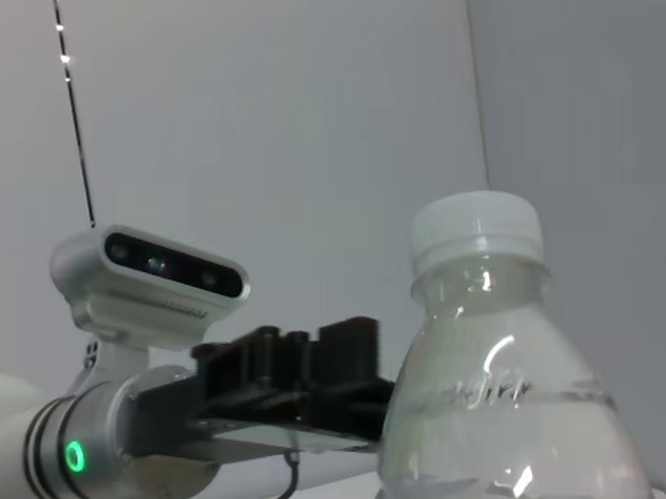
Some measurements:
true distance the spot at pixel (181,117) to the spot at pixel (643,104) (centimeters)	39
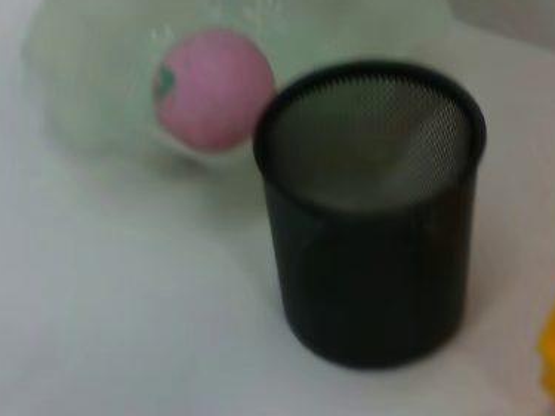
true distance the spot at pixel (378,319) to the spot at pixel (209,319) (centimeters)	9
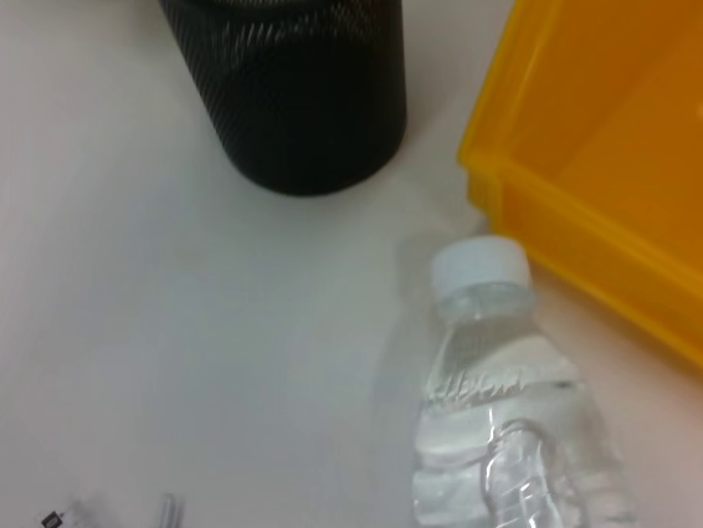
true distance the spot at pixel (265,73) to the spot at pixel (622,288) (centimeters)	13
